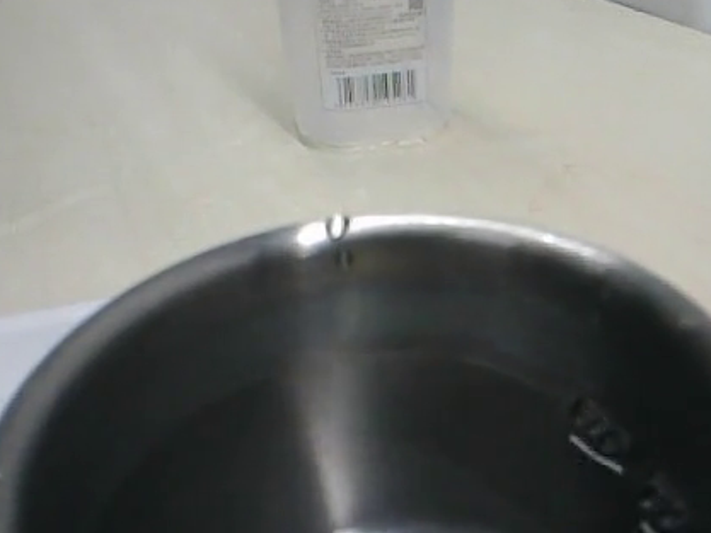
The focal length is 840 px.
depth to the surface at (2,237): 0.282m
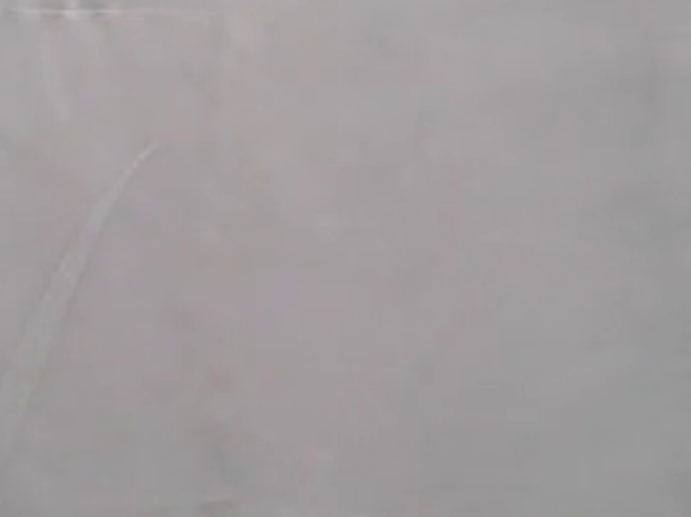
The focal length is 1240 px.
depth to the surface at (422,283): 0.815m
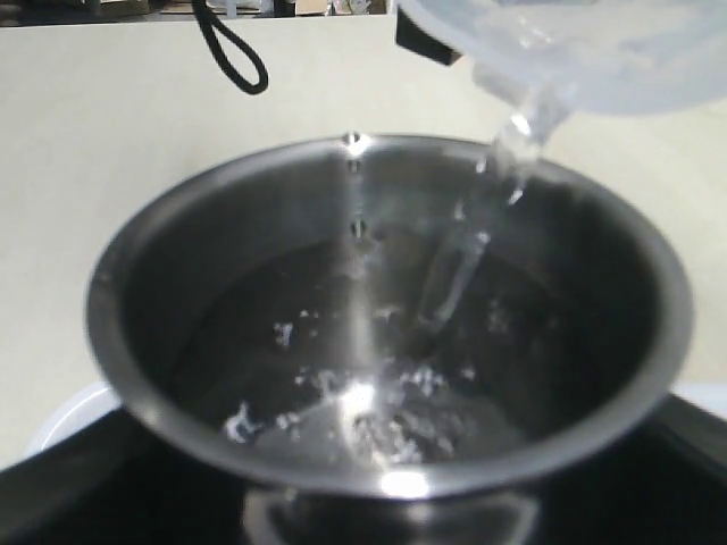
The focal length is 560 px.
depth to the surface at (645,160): 0.312m
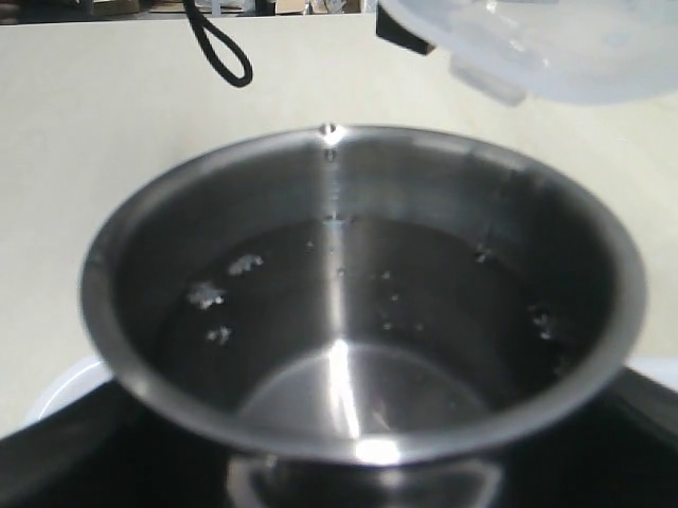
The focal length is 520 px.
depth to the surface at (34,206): 0.258m
